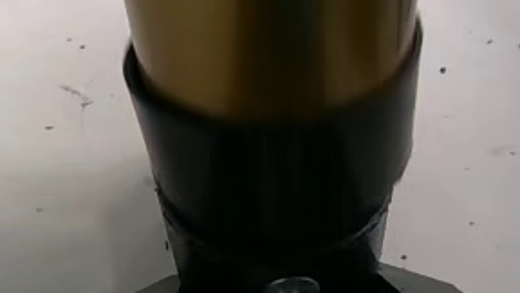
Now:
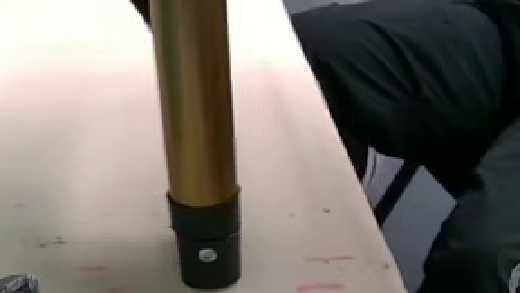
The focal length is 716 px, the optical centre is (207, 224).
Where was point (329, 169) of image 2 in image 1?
out of view
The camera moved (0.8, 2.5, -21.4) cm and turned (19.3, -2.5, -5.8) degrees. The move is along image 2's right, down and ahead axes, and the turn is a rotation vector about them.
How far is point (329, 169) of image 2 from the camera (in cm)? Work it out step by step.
Match in image 1: out of view, so can't triangulate
Depth ≈ 38.2 cm
